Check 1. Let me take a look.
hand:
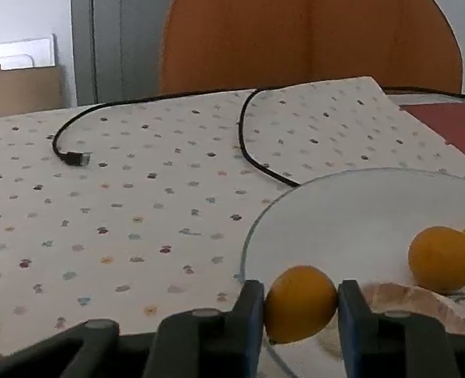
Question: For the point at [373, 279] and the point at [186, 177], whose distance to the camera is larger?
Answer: the point at [186, 177]

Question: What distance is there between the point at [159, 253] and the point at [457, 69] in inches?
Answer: 24.1 in

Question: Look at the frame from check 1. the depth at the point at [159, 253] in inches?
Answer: 11.6 in

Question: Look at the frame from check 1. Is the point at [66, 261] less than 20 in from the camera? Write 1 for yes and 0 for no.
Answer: 1

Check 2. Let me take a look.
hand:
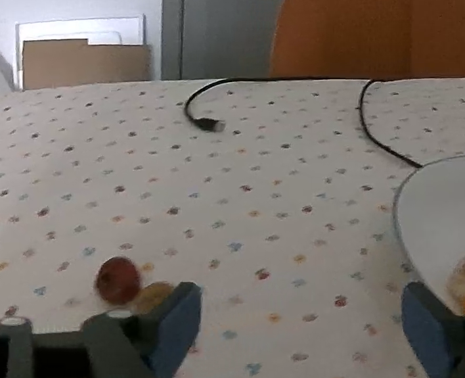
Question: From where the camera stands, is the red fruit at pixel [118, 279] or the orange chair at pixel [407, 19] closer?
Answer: the red fruit

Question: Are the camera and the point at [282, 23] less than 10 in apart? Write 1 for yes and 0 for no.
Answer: 0

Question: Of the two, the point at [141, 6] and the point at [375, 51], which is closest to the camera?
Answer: the point at [375, 51]

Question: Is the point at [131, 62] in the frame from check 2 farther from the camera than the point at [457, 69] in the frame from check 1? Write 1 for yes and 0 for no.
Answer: 1

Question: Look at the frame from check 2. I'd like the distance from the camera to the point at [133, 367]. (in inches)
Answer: 3.2 in

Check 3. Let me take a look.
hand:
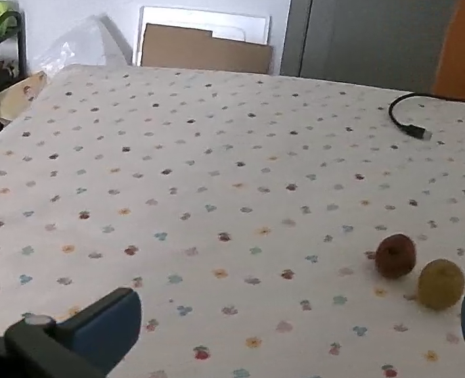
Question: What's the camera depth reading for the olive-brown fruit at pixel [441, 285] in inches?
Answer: 9.6 in

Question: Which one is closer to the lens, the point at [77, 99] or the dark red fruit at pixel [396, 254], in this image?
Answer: the dark red fruit at pixel [396, 254]

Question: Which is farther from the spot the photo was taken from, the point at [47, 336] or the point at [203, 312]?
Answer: the point at [203, 312]

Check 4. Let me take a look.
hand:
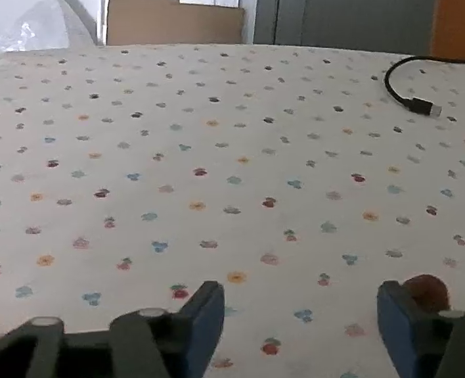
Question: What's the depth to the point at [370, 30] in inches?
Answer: 62.6 in

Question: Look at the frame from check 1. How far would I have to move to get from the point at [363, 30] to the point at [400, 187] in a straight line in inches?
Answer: 19.3 in

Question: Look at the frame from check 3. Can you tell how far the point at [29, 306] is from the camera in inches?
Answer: 9.1 in

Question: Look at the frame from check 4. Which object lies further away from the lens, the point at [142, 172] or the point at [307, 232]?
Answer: the point at [142, 172]

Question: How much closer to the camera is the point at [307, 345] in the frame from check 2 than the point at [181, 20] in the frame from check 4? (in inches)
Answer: 50.4 in

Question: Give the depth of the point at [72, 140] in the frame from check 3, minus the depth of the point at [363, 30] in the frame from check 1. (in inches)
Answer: -13.4 in

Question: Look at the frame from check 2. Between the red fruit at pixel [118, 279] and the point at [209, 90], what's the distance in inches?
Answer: 11.7 in

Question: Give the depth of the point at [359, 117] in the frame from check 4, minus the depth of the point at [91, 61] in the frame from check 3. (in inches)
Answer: -46.2 in

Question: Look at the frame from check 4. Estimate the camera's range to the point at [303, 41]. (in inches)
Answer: 63.9 in

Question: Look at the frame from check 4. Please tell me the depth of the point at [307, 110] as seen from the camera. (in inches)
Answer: 13.4 in

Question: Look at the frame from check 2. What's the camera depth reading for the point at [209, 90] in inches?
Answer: 19.6 in

